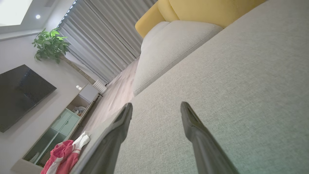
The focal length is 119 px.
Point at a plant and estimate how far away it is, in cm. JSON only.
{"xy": [49, 44], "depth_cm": 247.0}
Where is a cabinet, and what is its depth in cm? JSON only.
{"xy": [60, 123], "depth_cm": 192.8}
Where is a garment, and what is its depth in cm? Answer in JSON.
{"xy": [65, 154], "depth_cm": 41.5}
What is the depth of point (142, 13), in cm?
306.4
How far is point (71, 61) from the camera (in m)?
3.15
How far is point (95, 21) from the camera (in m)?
3.11
